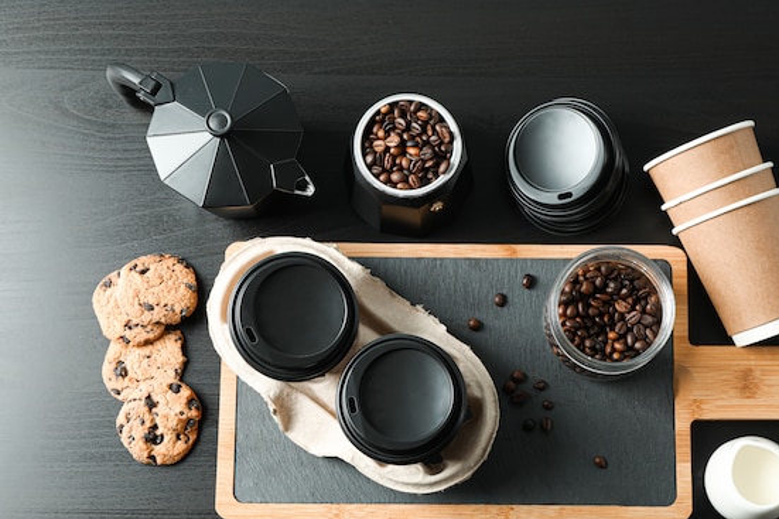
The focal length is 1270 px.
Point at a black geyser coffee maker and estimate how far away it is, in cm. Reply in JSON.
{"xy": [219, 135], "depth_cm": 86.1}
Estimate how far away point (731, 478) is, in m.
0.882
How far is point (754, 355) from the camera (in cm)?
92.7
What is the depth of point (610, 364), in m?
0.867
